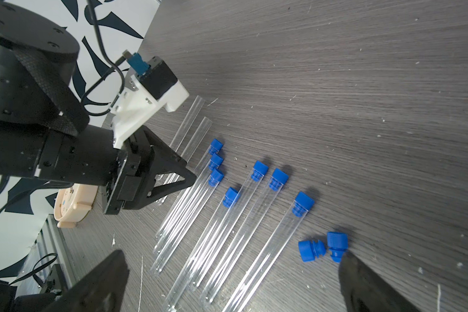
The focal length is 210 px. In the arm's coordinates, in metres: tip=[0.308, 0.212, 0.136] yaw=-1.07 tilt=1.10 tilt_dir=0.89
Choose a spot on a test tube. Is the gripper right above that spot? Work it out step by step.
Test tube: pixel (234, 251)
Going straight down, the gripper lands at: (325, 263)
Offset right in the picture ≈ -0.100 m
Offset up in the picture ≈ 0.010 m
Picture right, in the arm's axes = (cos(yaw), sin(yaw)) = (cos(-1.07), sin(-1.07)) = (0.480, -0.877)
Picture up, in the arm's axes = (-sin(yaw), cos(yaw)) = (0.877, 0.480)
Move = offset right · picture right + offset up · picture up = -0.100 · (0.480, -0.877) + 0.010 · (0.877, 0.480) = (-0.039, 0.092) m
New position = tip + move = (0.308, 0.212) + (-0.039, 0.092) = (0.269, 0.304) m
Distance to move = √((-0.039)² + 0.092²) = 0.100 m
Lined up (within 0.02 m)? 0.100 ≥ 0.02, so no
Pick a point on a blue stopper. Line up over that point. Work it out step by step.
Blue stopper: pixel (311, 249)
Going straight down, the gripper lands at: (325, 263)
Offset right in the picture ≈ -0.007 m
Offset up in the picture ≈ 0.011 m
Picture right, in the arm's axes = (cos(yaw), sin(yaw)) = (cos(-1.07), sin(-1.07)) = (0.480, -0.877)
Picture up, in the arm's axes = (-sin(yaw), cos(yaw)) = (0.877, 0.480)
Move = offset right · picture right + offset up · picture up = -0.007 · (0.480, -0.877) + 0.011 · (0.877, 0.480) = (0.006, 0.011) m
New position = tip + move = (0.308, 0.212) + (0.006, 0.011) = (0.314, 0.223) m
Distance to move = √(0.006² + 0.011²) = 0.013 m
Lined up already (within 0.02 m)? 0.013 < 0.02, so yes
